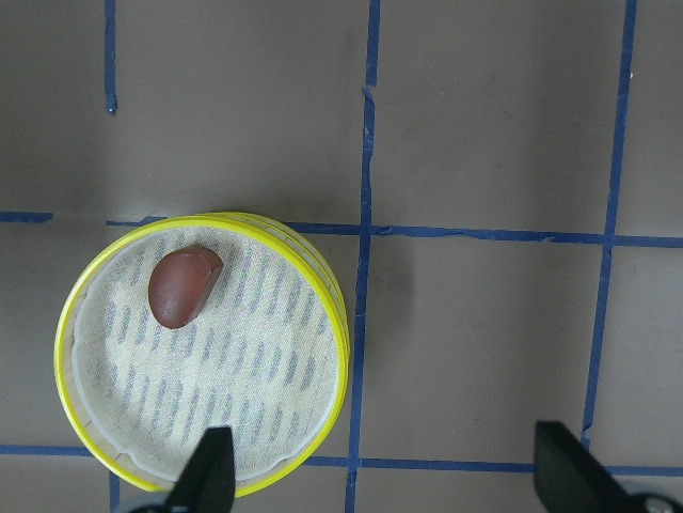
**Check whether the distance from the camera to the surface at column 68, row 21 exceeds 30 centimetres. Write 1 for yes and 0 for no.**
1

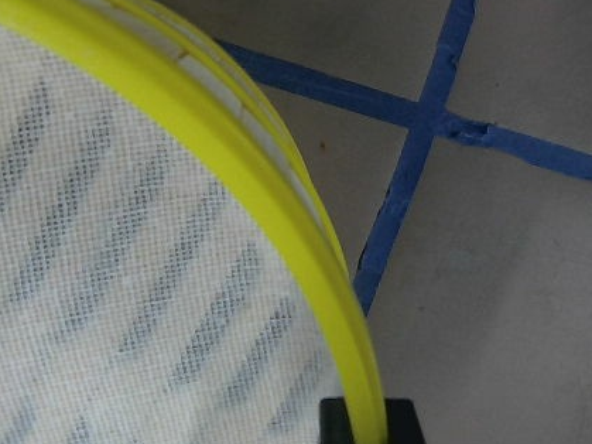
**Check whether the distance from the camera to the surface at column 110, row 142 exceeds 34 centimetres. Write 1 for yes and 0 for no.**
0

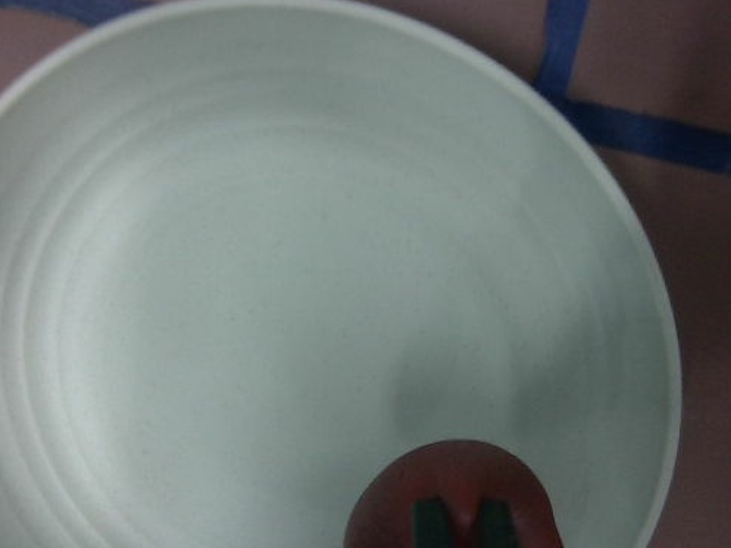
**Check whether the distance from the camera to the surface at column 589, row 369 exceeds 9 centimetres. Write 1 for yes and 0 for no.**
1

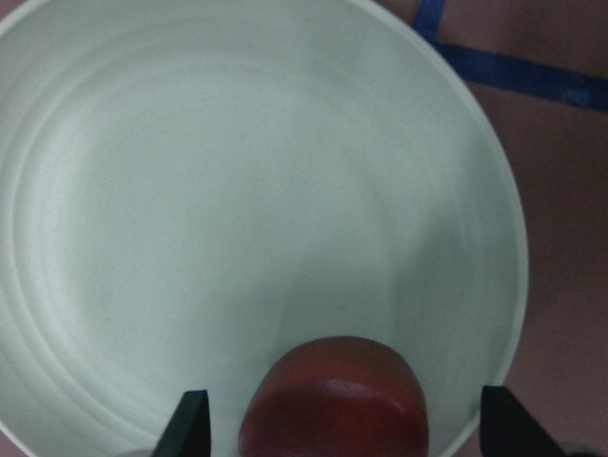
**Check whether the distance from the camera to the surface at column 284, row 317 exceeds 10 centimetres. Write 1 for yes and 0 for no.**
1

